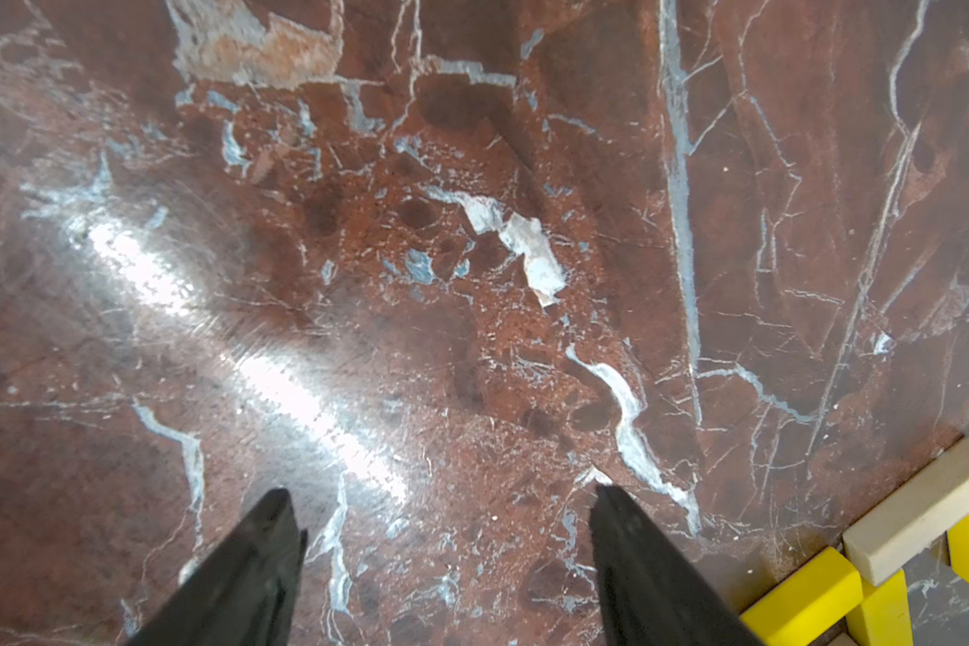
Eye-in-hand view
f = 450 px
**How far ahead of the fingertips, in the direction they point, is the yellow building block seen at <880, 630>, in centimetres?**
7.7

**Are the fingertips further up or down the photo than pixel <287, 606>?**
up

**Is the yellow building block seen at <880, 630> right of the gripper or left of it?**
right

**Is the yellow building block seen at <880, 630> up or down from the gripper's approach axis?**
down

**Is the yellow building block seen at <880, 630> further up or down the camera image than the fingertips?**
down

